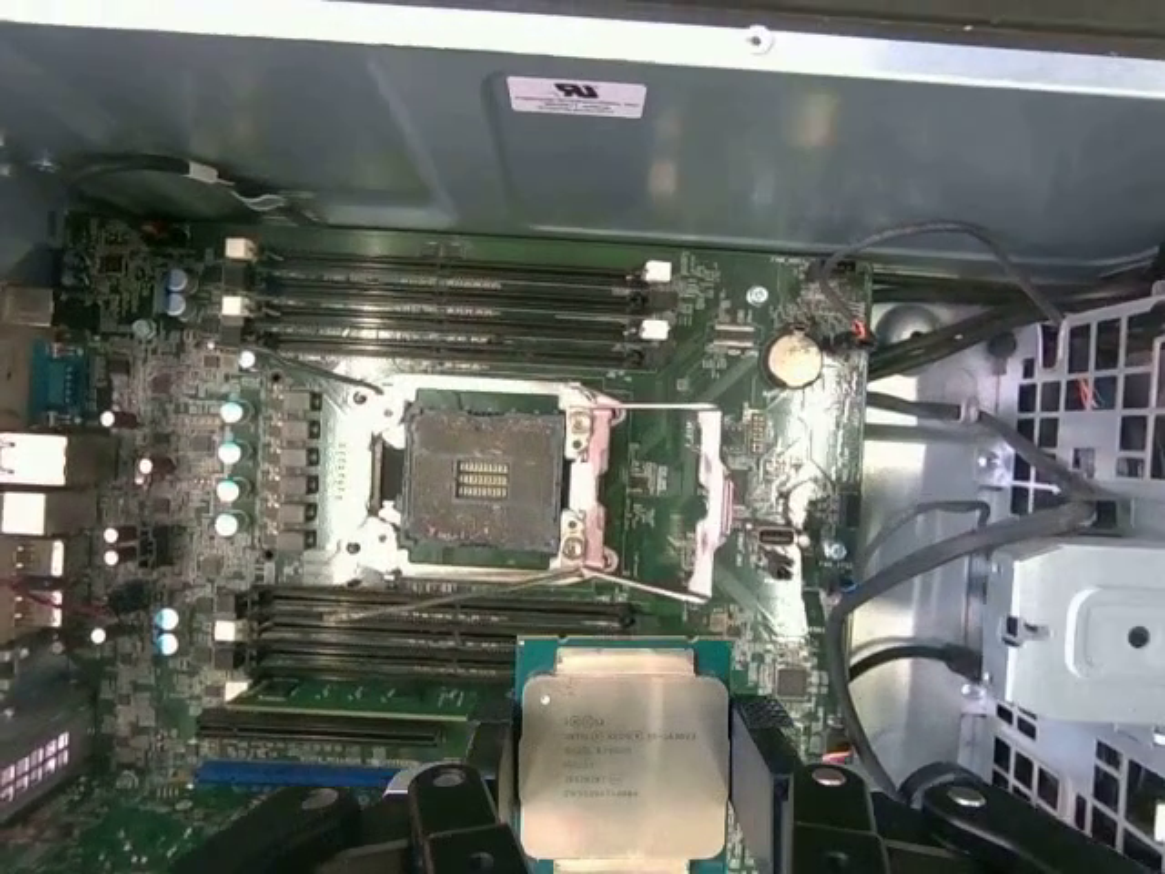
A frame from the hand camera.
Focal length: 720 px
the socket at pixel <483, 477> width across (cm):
9
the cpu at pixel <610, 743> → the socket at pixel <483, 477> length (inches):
6
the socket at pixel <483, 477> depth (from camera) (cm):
27
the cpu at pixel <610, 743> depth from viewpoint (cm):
14
